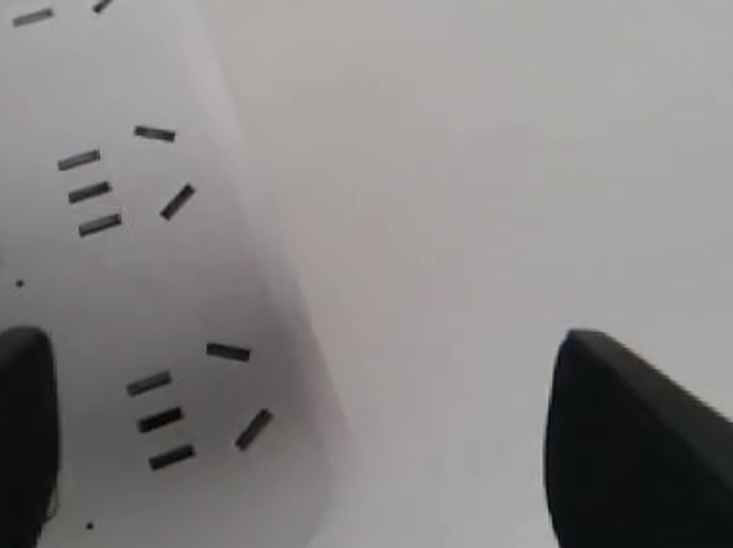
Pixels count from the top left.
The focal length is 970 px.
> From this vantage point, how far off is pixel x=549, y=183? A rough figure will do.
21cm
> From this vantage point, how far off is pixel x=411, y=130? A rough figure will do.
21cm
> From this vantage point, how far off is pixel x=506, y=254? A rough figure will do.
21cm
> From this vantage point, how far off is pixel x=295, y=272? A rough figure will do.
20cm
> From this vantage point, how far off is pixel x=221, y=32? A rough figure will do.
21cm
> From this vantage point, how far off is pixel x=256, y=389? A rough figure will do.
17cm
